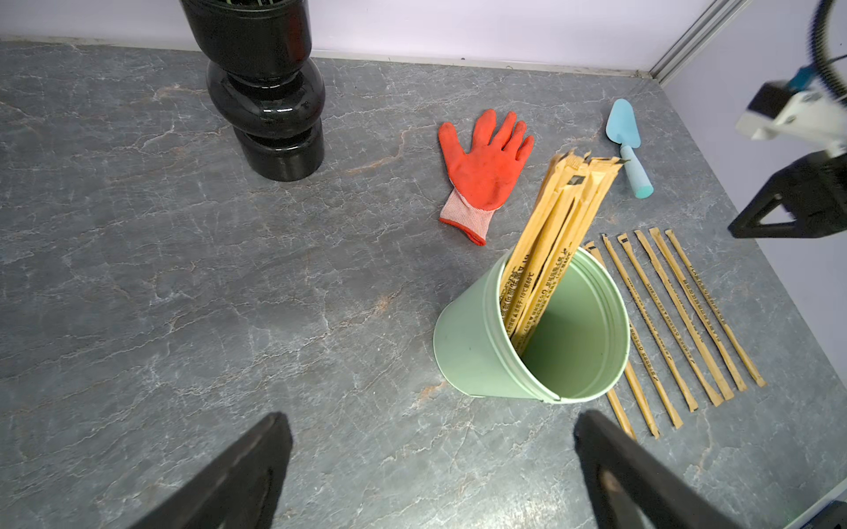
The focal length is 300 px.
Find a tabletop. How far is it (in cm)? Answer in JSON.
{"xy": [183, 275], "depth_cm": 29.5}
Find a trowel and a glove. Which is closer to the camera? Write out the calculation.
Trowel: at (624, 124), depth ≈ 53.9 cm
Glove: at (489, 169), depth ≈ 42.5 cm
Compare the depths: 42.5 < 53.9
Closer to the camera: glove
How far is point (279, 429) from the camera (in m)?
0.09
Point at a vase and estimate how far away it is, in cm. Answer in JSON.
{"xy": [271, 104], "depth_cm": 27.2}
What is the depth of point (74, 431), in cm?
23.7
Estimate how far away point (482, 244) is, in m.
0.39
